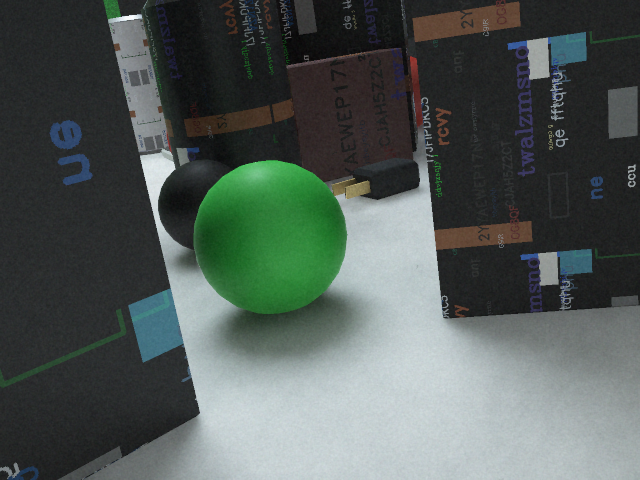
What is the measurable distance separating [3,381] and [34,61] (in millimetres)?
66

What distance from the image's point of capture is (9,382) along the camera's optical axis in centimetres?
13.6

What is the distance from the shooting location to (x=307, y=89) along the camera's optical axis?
15.61 inches

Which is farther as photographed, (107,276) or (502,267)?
(502,267)

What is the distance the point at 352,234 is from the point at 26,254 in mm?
182

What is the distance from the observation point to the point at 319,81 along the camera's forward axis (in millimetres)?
399

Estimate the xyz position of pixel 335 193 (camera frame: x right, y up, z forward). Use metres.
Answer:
(0.008, 0.025, 0.355)

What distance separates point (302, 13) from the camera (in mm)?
448

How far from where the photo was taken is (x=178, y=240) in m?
0.30

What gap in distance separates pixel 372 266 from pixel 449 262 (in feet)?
0.21

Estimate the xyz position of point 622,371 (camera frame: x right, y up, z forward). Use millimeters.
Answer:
(74, -32, 160)

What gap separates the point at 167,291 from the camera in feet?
0.52

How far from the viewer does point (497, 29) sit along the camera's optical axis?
0.566ft

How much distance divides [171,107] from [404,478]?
0.826 ft

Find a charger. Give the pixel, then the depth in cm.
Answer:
(380, 179), 34.7 cm

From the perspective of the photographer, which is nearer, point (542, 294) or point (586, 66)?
point (586, 66)

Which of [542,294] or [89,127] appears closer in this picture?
[89,127]

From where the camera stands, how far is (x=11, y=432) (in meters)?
0.14
